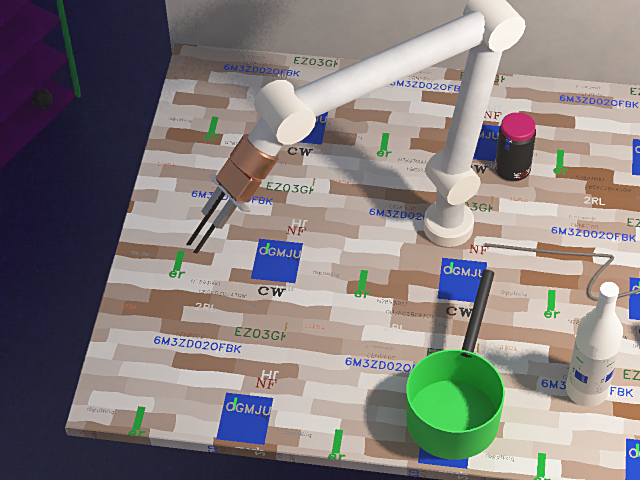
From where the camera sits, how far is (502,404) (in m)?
2.605

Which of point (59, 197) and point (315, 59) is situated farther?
point (59, 197)

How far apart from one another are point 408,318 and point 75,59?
188.8 centimetres

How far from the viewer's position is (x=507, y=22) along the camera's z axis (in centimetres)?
252.8

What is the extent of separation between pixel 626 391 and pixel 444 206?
0.483 m

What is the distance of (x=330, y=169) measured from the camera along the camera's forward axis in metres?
3.068

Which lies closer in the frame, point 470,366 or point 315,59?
point 470,366

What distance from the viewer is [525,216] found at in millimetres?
2984

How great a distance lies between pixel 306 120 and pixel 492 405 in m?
0.634

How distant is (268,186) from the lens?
304.2 cm

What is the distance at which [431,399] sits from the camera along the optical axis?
272.1cm

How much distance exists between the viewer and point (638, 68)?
316.2 cm

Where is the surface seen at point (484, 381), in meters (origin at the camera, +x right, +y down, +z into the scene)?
(0.293, 0.252, 2.705)

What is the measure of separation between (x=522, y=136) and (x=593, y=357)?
534 millimetres

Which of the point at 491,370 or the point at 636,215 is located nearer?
the point at 491,370

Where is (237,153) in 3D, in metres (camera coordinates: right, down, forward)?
(-0.136, -0.143, 2.509)

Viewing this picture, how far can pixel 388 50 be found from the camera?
8.276 ft
